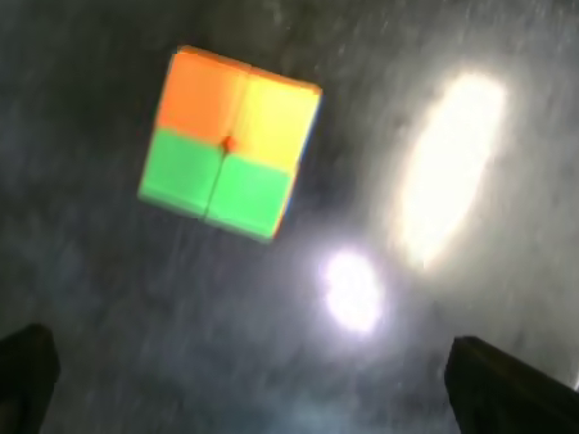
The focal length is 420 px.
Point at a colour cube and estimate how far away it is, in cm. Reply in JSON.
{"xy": [238, 112], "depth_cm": 14.5}
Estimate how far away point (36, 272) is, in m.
0.223
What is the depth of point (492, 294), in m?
0.197
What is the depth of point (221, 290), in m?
0.213
